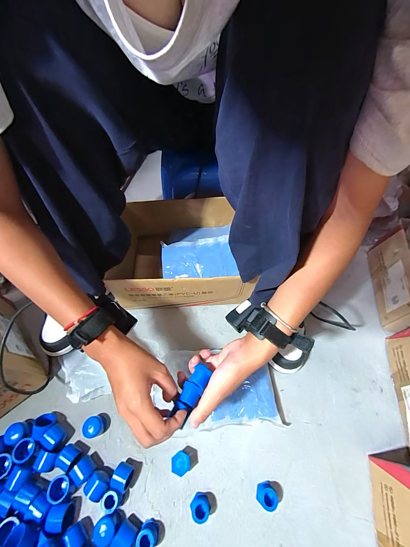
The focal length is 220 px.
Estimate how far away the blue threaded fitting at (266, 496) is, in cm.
33.5
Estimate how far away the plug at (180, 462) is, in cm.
35.4
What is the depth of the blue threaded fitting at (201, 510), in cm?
32.6
